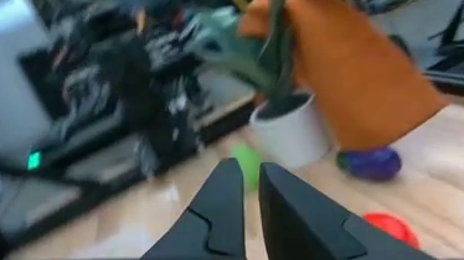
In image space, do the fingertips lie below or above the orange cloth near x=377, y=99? Below
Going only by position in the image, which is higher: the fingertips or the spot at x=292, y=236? The fingertips
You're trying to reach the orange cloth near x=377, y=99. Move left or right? Right
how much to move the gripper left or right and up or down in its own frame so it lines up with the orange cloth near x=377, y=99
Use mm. 180 mm to the right, 91 mm down
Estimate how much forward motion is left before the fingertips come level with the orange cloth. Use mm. Approximately 330 mm
